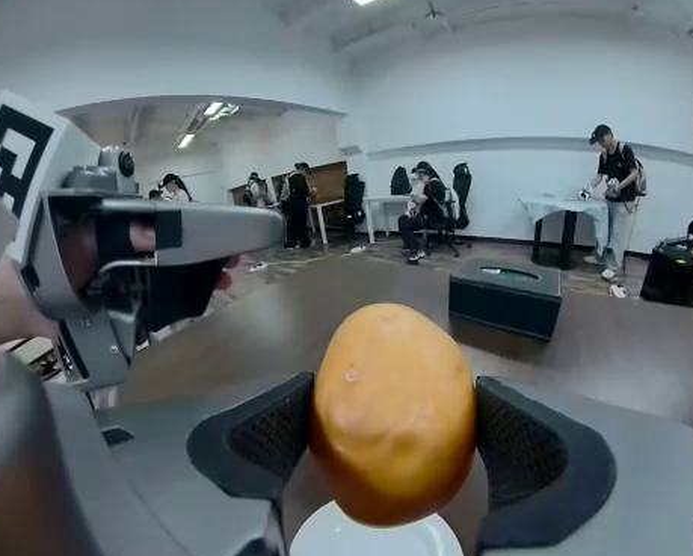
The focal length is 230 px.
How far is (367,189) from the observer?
13.755 ft

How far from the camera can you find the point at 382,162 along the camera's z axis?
3795 mm

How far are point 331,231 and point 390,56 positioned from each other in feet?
12.05

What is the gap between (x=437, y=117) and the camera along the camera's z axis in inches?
112.31

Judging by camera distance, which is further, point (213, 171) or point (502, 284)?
point (213, 171)

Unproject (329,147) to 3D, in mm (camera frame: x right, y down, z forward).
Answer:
(-417, -2702, 4441)

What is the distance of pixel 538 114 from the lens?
76.32 inches

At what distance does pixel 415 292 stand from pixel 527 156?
3296 millimetres

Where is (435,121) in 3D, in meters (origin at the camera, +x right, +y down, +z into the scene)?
(1.280, -2.396, 2.897)

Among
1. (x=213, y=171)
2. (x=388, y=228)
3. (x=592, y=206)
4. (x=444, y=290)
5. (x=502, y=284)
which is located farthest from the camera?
(x=213, y=171)

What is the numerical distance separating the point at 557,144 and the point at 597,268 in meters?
1.72

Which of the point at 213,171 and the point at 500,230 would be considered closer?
the point at 500,230

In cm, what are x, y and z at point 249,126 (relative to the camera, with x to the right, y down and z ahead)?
(-296.4, -432.1, 588.6)

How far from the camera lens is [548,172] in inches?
86.38

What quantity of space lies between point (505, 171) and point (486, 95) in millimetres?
1125

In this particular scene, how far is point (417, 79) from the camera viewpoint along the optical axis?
9.042 ft

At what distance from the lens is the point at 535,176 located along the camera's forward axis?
7.671ft

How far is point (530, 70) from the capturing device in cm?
171.9

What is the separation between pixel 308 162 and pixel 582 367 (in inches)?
221.12

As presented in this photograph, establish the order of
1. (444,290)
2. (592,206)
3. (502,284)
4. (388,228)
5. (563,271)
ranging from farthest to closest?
(388,228) → (563,271) → (592,206) → (444,290) → (502,284)

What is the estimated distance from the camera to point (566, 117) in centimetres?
170.4

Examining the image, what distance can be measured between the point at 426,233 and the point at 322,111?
8.843 ft

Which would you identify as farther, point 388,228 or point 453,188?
point 388,228
